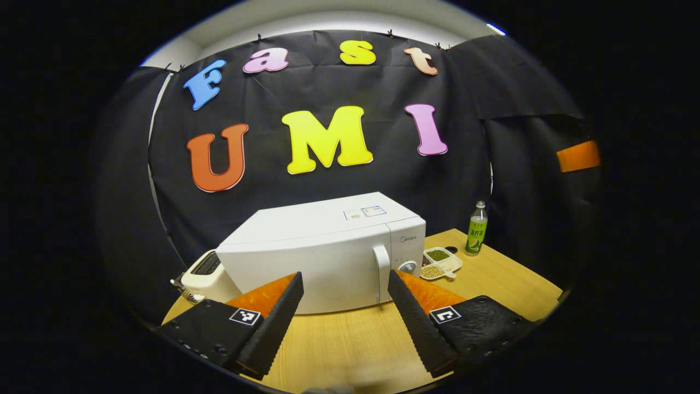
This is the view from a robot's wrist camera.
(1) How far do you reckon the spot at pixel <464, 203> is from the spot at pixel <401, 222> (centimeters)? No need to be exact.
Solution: 69
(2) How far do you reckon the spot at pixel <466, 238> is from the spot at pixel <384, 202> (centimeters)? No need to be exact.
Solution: 43
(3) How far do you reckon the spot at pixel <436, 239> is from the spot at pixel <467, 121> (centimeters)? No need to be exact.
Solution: 70
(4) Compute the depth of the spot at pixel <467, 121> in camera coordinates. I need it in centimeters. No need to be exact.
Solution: 66
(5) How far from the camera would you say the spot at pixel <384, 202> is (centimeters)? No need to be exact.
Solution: 41
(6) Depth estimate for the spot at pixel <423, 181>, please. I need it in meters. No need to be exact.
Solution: 0.72
